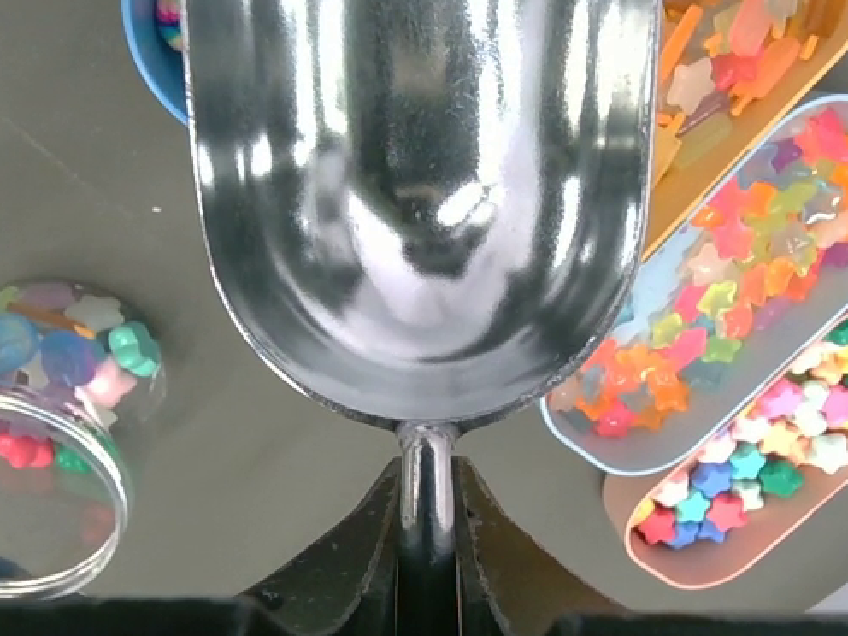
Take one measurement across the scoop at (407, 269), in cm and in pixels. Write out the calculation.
True size ~ 6.5 cm
Endpoints: (212, 269), (635, 269)
Size in pixels = 635 - 212 = 423 px
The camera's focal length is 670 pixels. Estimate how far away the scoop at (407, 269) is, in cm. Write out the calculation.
Distance from the camera = focal length * true size / size in pixels = 670 * 6.5 / 423 = 10.3 cm
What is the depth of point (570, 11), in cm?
9.1
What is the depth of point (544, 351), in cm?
10.5
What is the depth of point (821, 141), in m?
0.283
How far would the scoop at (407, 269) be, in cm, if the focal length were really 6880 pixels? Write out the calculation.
Distance from the camera = focal length * true size / size in pixels = 6880 * 6.5 / 423 = 105.7 cm
